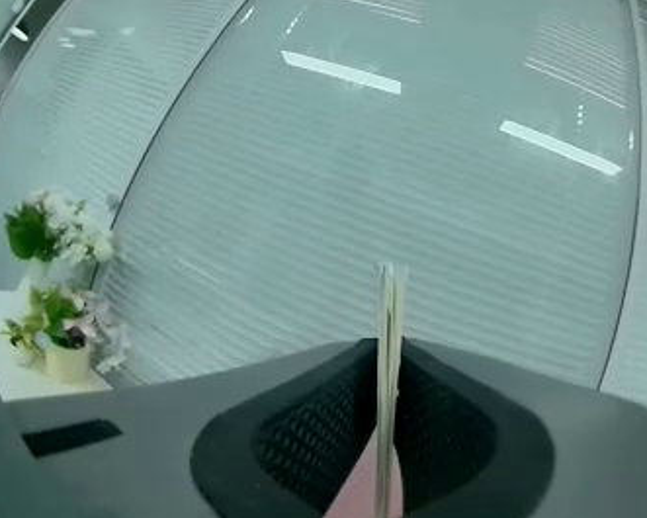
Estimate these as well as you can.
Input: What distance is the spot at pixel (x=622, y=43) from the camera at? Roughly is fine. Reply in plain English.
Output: The spot at pixel (x=622, y=43) is at a depth of 0.40 m.
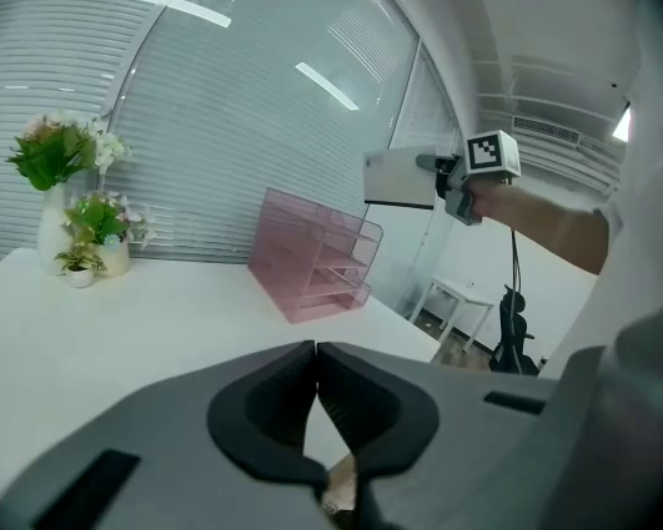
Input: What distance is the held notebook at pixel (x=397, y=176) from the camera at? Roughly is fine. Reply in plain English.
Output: The held notebook at pixel (x=397, y=176) is at a depth of 0.41 m.
